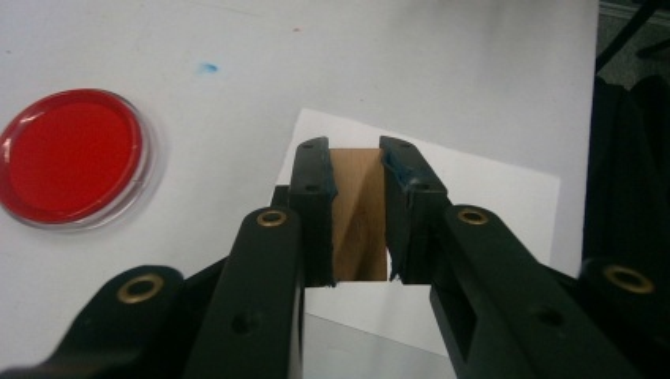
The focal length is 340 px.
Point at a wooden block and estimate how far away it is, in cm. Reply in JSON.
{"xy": [359, 220], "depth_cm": 9.5}
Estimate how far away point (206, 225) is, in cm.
18.0
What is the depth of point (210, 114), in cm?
20.0
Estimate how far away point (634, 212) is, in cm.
22.4
